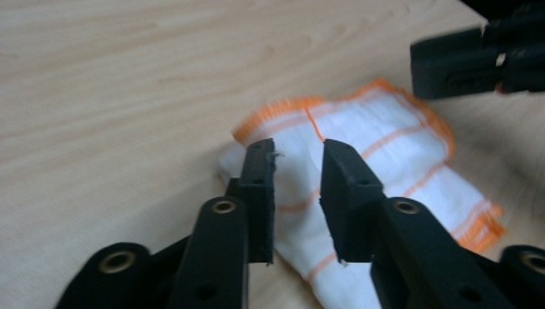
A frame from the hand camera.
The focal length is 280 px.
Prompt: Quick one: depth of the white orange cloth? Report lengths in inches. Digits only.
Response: 6.6

